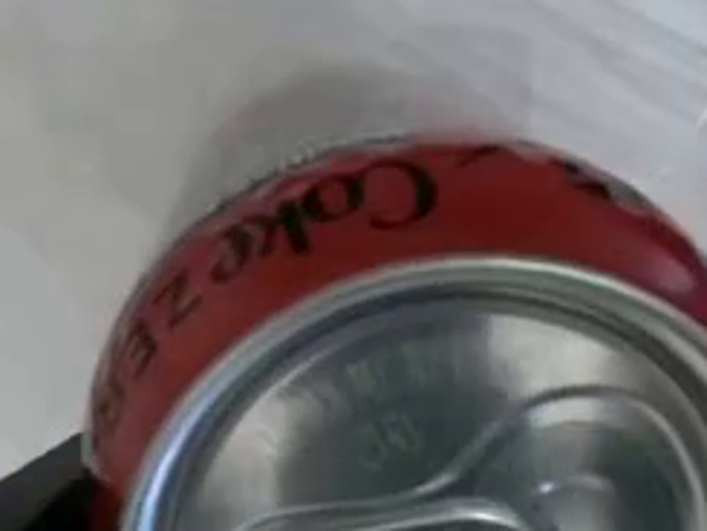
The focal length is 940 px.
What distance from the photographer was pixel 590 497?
76mm

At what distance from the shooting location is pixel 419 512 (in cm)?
7.4

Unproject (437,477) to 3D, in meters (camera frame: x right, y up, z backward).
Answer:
(0.007, -0.017, -0.075)

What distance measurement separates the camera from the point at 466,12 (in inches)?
6.97

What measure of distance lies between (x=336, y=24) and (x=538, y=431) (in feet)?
0.385

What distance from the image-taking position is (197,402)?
7.3cm

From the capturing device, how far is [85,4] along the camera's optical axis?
171 millimetres

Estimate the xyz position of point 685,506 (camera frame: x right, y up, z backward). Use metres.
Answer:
(0.027, -0.020, -0.077)

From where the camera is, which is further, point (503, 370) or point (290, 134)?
point (290, 134)

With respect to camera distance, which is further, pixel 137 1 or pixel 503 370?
pixel 137 1

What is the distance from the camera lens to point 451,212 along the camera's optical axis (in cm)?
7.5

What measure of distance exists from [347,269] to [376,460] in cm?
1.5

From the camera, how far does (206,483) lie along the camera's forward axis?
0.242 ft

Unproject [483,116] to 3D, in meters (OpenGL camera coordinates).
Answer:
(0.025, 0.028, -0.183)

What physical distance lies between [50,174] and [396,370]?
0.410 feet

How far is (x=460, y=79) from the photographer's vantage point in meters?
0.180

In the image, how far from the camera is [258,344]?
2.82 inches

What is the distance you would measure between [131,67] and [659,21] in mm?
99

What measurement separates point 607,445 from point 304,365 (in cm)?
2.6

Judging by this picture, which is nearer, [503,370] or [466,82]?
[503,370]
